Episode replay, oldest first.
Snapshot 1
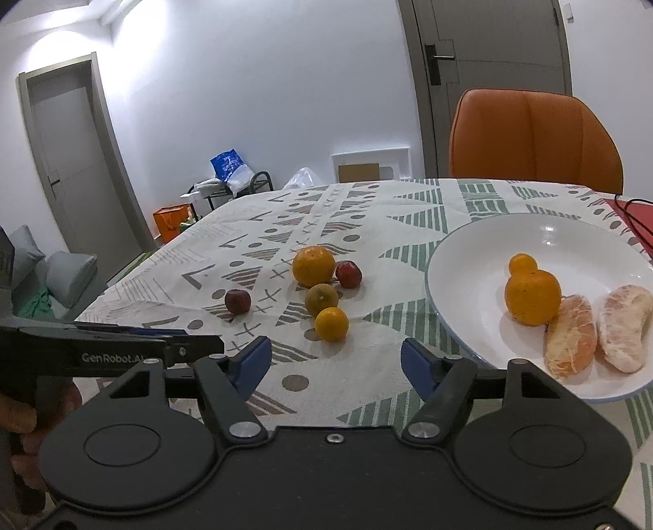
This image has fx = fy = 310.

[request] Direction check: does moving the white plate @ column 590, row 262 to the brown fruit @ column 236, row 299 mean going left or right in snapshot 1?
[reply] left
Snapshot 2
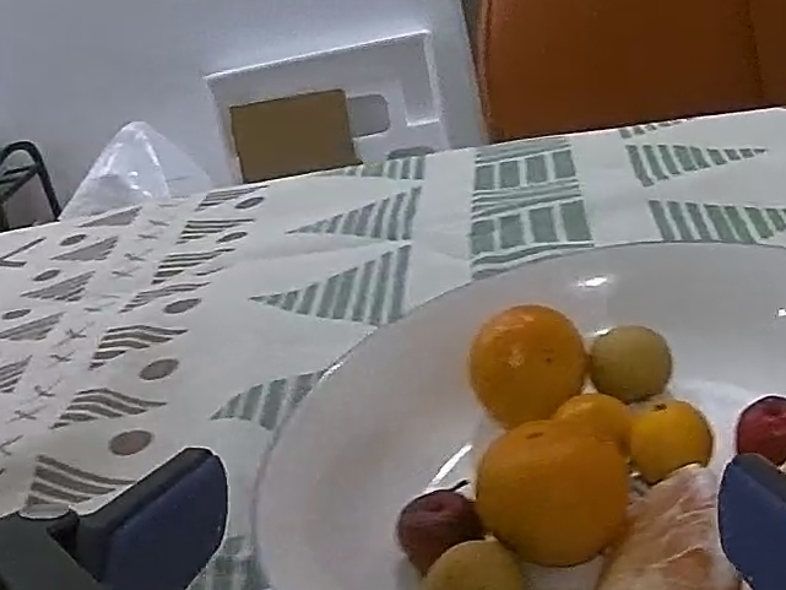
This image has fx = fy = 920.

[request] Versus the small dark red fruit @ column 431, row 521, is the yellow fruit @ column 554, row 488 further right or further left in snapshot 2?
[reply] right
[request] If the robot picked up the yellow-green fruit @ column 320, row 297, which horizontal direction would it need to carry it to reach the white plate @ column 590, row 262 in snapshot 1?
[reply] right
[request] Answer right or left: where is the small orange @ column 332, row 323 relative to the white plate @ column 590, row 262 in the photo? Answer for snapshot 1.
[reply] left
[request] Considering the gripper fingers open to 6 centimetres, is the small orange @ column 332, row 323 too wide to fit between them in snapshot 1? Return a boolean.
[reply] False
